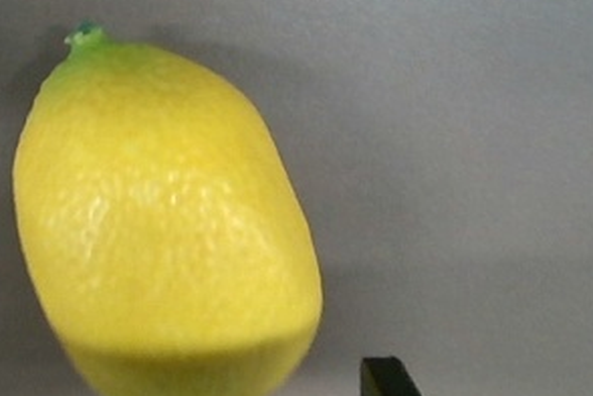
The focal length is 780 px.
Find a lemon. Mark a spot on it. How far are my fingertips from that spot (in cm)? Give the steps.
Where the fingertips would meet: pixel (132, 370), depth ≈ 16.4 cm
Lemon: pixel (168, 249), depth ≈ 15.1 cm
Ahead = object depth - fingertip depth = 15.1 - 16.4 = -1.3 cm
Right of the fingertips ≈ 0.8 cm
Down from the fingertips ≈ -2.8 cm
Straight-line distance = √(ahead² + right² + down²) = √((-1.3)² + 0.8² + (-2.8)²) = 3.2 cm
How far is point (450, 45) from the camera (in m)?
0.204
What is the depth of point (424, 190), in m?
0.210
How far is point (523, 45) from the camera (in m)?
0.204
